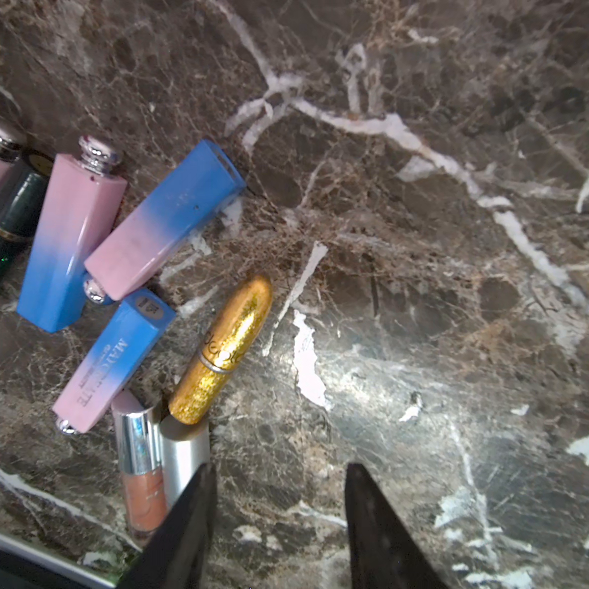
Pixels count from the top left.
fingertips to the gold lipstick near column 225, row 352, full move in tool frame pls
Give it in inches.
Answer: 0.9 inches left, 0.2 inches up and 1.9 inches forward, gripper frame.
